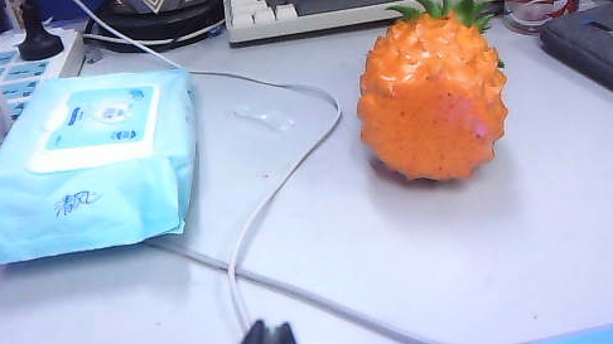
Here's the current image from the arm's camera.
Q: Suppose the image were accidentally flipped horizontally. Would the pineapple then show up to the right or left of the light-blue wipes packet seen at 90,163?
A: left
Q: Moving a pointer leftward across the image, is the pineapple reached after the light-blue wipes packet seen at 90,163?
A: no
